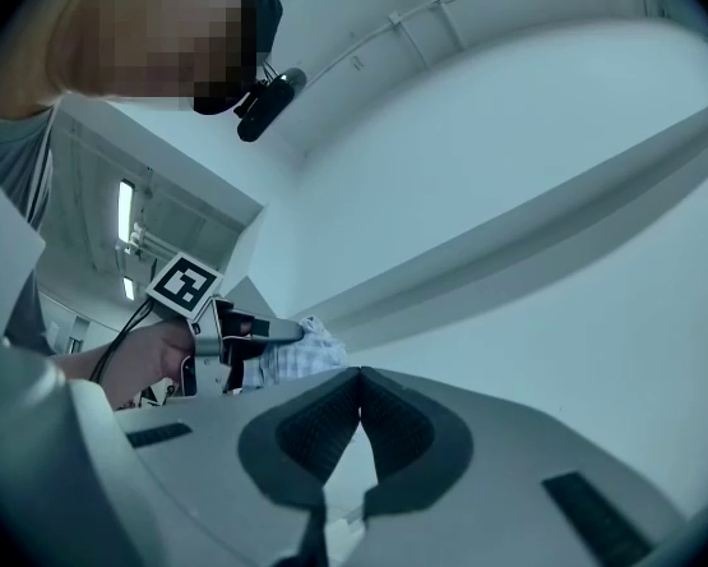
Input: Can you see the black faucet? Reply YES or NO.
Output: NO
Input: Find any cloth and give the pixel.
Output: <308, 353>
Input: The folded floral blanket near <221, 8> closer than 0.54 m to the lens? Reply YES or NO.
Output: no folded floral blanket in view
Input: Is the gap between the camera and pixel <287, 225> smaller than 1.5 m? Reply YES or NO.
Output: YES
